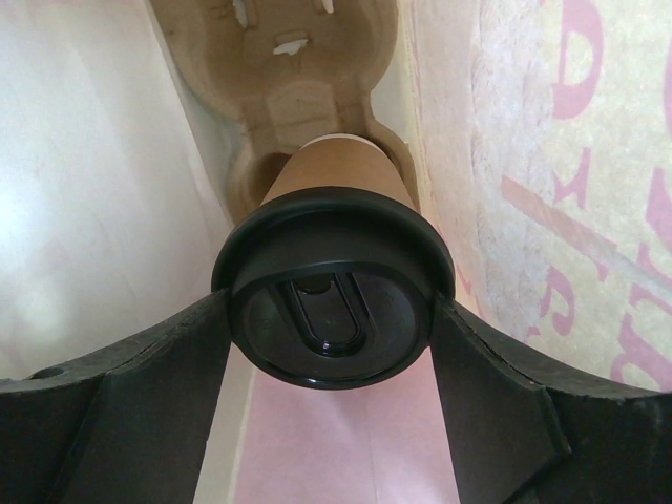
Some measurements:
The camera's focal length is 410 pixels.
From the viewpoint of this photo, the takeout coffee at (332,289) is 0.136 metres away.
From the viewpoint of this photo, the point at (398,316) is 0.140 metres away.
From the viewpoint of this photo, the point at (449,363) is 0.116 metres away.
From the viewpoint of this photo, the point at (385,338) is 0.147 metres away.
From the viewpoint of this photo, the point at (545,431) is 0.062 metres away.
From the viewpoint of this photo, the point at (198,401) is 0.115 metres away.
